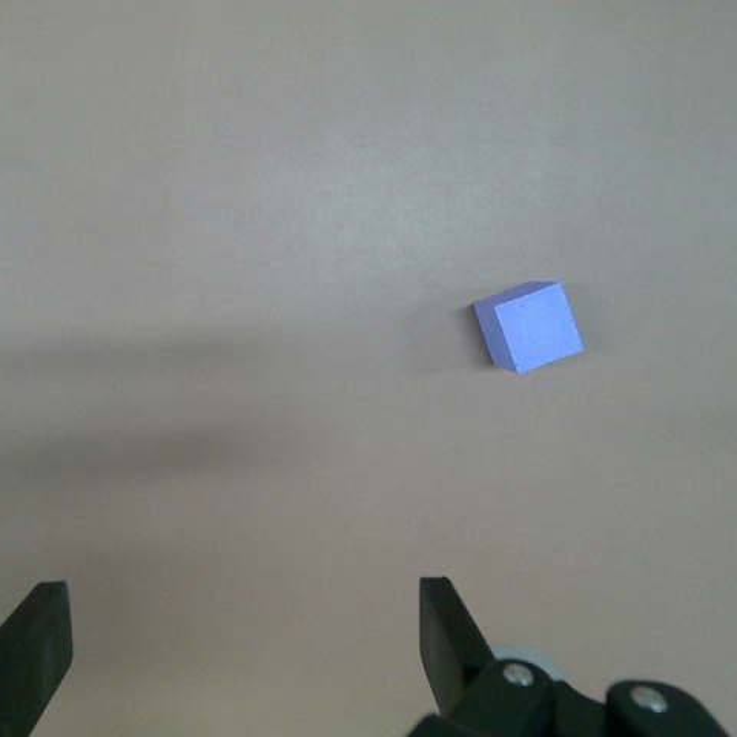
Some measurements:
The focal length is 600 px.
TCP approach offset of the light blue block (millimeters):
338
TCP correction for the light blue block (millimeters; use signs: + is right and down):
[+218, -54]
